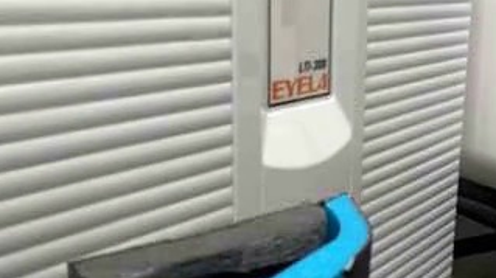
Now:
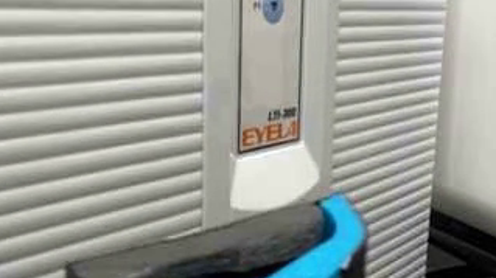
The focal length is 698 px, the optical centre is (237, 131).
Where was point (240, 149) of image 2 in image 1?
[270, 103]
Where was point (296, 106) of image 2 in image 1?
[326, 57]
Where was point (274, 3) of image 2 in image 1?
out of view
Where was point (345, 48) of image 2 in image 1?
out of view
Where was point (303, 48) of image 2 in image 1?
out of view
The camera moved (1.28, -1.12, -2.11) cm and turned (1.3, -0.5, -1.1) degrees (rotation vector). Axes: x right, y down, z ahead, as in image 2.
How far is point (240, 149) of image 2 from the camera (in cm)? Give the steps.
Match in image 1: (270, 103)
Lens distortion: small
With the camera's turn undone = (270, 103) rotated by (-1.3, 0.5, 1.1) degrees = (276, 120)
Parallax in x = 276 - 240 = 36 px
Pixels from centre = 276 - 237 = 39 px
Depth = (focal length × move right - pixels from centre × move ahead) / parallax = (698 × 1.28 - 39 × (-2.11)) / 36 = (893.44 - (-82.29)) / 36 = 975.73 / 36 = 27.1 cm
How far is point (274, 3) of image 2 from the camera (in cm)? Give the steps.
Match in image 1: out of view, so can't triangulate
Estimated depth ≈ 26.7 cm
